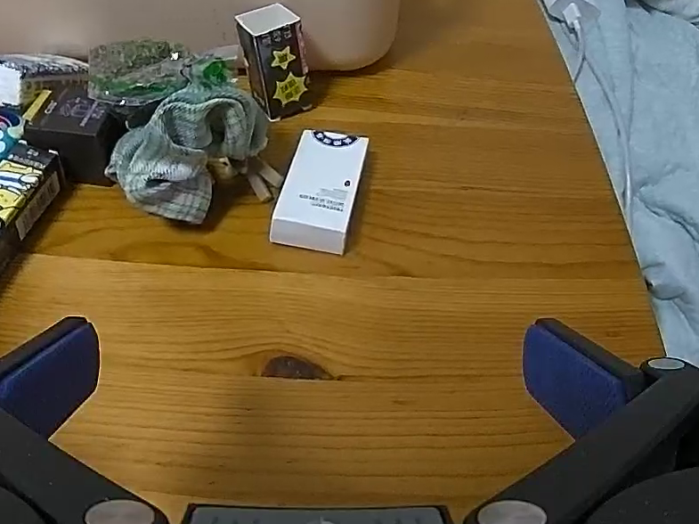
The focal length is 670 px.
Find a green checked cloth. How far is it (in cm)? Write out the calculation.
Location: (159, 160)
Edge pixels: (138, 206), (237, 89)
Apparent span = √((237 - 138)² + (206 - 89)²) = 153 px
Real span ≈ 6.0 cm
Depth = focal length × real span / apparent span = 670 × 6.0 / 153 = 26.3 cm
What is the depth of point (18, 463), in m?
0.064
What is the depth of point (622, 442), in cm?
6.9
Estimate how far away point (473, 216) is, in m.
0.293
